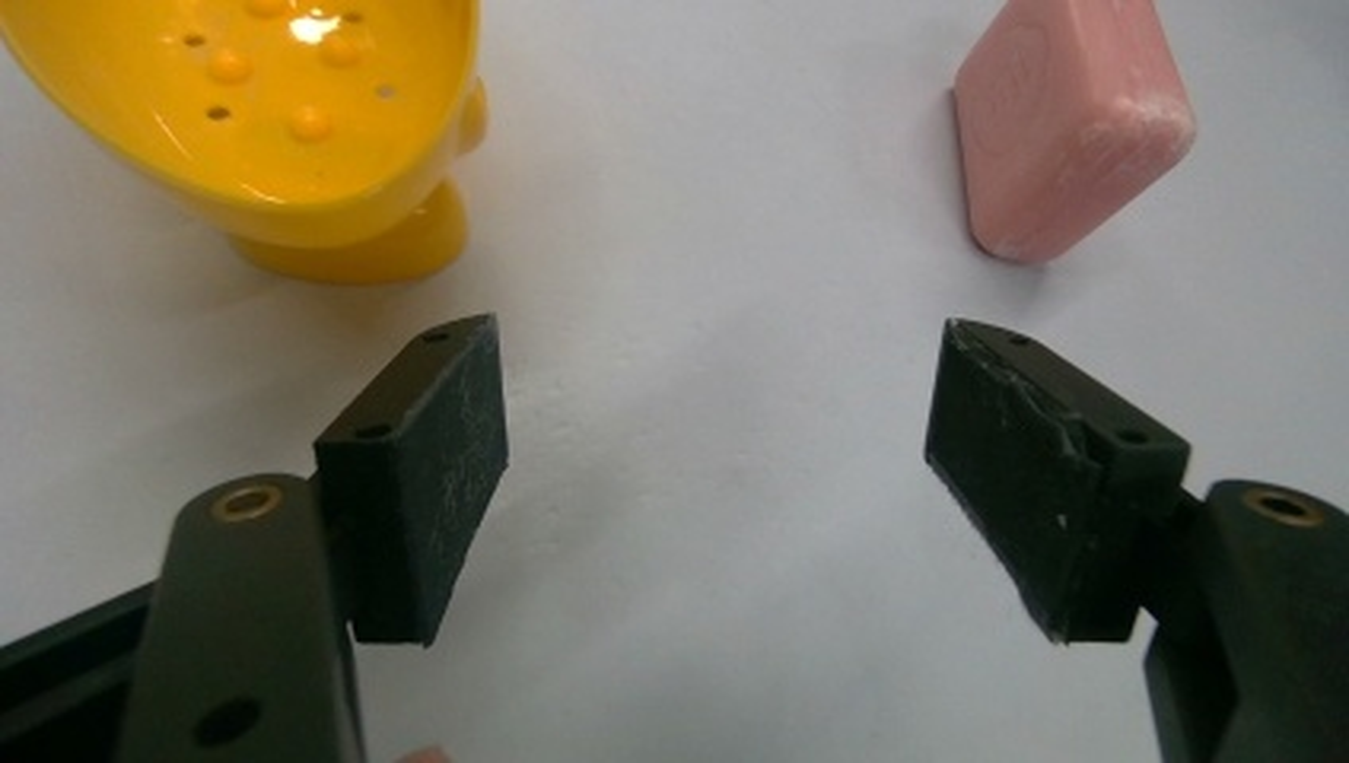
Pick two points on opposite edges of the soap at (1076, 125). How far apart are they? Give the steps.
True size ~ 6.0 cm
Endpoints: (962, 139), (1190, 112)
Size in the image = sqrt((1190 - 962)**2 + (139 - 112)**2) = 230 px
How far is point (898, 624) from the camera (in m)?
0.14
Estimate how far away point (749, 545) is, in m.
0.14
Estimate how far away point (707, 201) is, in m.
0.18
